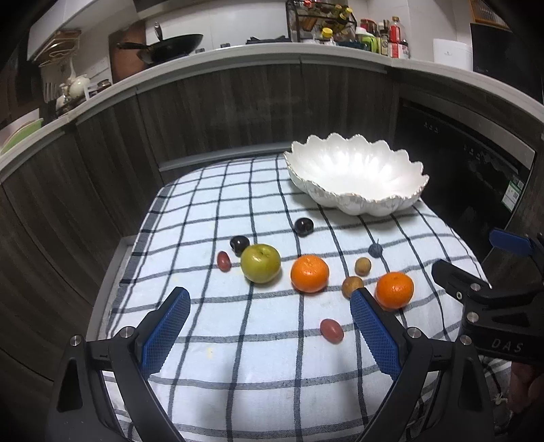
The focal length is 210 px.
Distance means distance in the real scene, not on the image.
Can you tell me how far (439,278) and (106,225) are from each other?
1.18 meters

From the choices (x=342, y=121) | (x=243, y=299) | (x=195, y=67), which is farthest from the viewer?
(x=342, y=121)

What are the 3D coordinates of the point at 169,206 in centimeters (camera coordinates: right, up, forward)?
(-20.8, 5.3, 39.8)

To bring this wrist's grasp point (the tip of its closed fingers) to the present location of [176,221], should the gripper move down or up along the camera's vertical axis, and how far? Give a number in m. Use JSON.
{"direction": "up", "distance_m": 0.053}

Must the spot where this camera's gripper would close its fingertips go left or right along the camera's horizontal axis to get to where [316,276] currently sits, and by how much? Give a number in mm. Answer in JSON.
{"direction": "right", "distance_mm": 52}

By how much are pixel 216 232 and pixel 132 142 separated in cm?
66.0

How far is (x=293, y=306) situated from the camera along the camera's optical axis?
229 mm

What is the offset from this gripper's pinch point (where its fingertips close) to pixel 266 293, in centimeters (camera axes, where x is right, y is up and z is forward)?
(-0.3, -4.0, 11.5)

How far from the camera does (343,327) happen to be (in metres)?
0.20

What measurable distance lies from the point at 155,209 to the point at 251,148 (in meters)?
0.49

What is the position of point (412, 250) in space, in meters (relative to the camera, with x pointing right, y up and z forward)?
(0.218, -0.028, 0.263)

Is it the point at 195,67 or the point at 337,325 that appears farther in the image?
the point at 195,67

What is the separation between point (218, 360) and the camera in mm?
184

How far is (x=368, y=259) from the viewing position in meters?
0.24

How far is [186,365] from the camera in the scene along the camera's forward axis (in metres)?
0.18

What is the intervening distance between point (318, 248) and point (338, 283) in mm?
64

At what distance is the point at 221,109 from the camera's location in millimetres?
634

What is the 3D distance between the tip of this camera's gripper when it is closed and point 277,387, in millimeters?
118

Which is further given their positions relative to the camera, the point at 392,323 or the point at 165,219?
the point at 165,219

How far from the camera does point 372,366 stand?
0.526ft

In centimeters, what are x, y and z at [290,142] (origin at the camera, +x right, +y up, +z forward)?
(8.1, 34.3, 75.4)

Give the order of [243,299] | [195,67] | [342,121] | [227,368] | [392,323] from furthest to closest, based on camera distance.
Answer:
[342,121] → [195,67] → [243,299] → [227,368] → [392,323]

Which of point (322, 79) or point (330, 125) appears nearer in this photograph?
point (322, 79)

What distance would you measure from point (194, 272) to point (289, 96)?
66.7 cm

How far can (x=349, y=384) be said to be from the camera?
15.1 centimetres

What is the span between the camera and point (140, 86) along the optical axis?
505mm

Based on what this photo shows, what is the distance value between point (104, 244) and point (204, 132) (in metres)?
0.72
